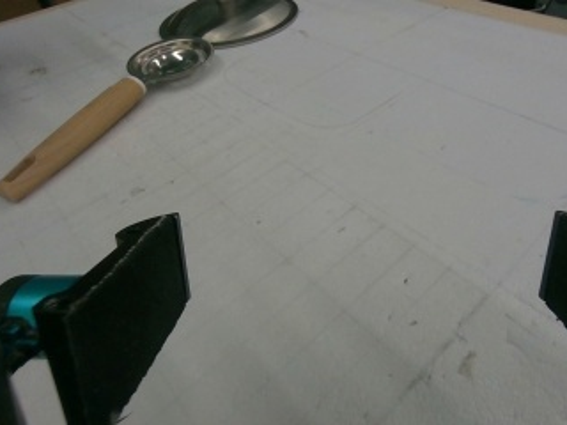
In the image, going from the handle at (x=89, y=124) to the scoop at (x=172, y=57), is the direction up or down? up
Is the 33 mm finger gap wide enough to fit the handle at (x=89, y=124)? yes
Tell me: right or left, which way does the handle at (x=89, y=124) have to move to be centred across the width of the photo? right
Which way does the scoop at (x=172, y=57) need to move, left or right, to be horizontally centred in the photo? right
